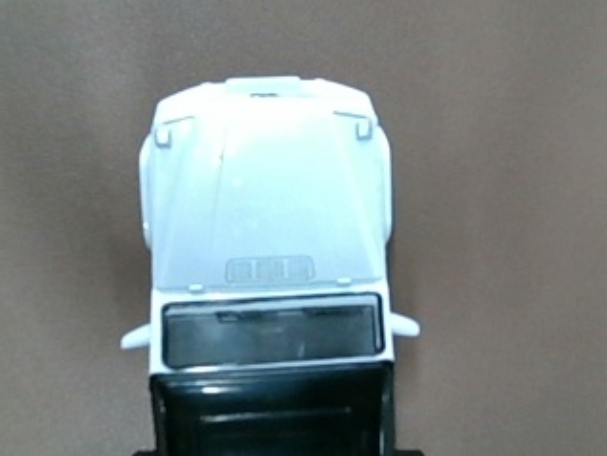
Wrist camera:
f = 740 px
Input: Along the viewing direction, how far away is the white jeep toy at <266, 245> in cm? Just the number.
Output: 14.1
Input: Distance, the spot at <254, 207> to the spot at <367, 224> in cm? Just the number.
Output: 2.2
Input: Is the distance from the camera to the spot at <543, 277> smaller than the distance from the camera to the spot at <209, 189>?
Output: No.
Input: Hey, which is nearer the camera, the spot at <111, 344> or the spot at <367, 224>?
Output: spot at <367, 224>
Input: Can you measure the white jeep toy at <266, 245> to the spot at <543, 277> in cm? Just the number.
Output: 8.1
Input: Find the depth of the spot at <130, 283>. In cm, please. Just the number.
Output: 17.5
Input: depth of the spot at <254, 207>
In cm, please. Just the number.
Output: 14.1
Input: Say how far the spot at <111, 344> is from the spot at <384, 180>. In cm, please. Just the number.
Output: 7.6
